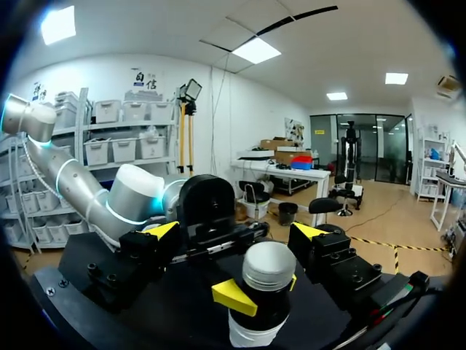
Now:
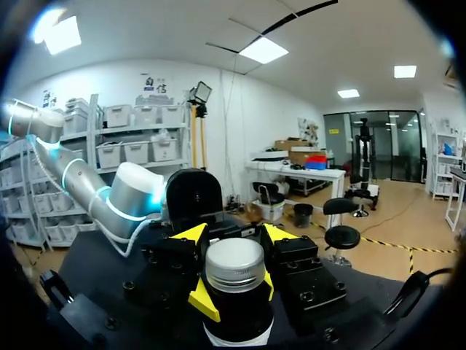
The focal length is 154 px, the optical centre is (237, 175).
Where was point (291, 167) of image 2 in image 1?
[277, 166]
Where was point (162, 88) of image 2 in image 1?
[151, 84]
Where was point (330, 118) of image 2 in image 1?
[317, 119]
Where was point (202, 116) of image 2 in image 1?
[190, 113]
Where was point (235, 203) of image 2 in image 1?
hidden
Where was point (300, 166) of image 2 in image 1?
[286, 166]
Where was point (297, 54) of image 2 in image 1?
[290, 56]
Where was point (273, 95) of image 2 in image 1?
[261, 94]
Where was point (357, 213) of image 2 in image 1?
[341, 212]
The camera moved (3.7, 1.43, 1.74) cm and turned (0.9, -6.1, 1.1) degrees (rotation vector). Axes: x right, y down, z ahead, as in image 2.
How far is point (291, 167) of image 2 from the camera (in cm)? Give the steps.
Same point in image 1: (277, 166)
Lens distortion: small
Corrected for the turn = (277, 166) rotated by (-0.9, 6.1, -1.1) degrees = (295, 167)
Parallax in x = 295 - 291 = 4 px, too small to triangulate
Depth ~ 193.9 cm
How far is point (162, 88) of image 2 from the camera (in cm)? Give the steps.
Same point in image 1: (151, 84)
Lens distortion: too large to triangulate
Depth ~ 180.3 cm
